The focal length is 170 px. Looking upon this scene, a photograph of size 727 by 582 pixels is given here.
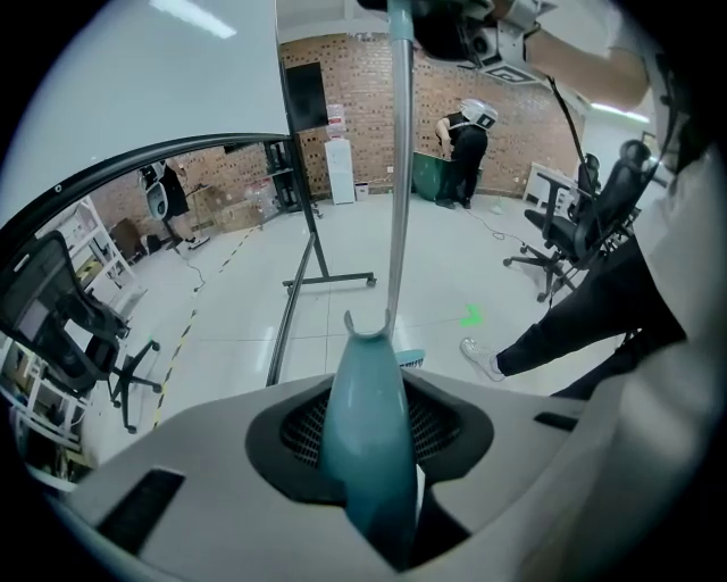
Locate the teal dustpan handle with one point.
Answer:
[366, 438]

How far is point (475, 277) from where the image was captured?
1052 mm

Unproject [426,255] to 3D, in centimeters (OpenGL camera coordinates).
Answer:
(47.4, 24.3, -126.0)

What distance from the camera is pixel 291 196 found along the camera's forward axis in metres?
2.11

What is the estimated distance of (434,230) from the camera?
1.55 m

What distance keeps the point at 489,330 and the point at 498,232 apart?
133.5 centimetres

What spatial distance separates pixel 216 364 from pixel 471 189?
122.29 inches

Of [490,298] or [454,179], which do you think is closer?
[490,298]

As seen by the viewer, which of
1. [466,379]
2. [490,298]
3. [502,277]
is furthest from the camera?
[502,277]

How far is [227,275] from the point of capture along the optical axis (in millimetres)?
1261

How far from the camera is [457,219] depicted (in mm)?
1720

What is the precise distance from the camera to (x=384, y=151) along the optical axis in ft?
6.82

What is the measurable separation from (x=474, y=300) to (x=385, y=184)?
2272mm

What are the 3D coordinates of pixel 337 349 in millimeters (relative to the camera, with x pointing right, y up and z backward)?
(-127, -297, -773)

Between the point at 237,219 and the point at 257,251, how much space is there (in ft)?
3.05

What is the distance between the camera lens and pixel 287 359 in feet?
2.44

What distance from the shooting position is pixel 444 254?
49.74 inches

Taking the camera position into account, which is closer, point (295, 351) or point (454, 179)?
point (295, 351)
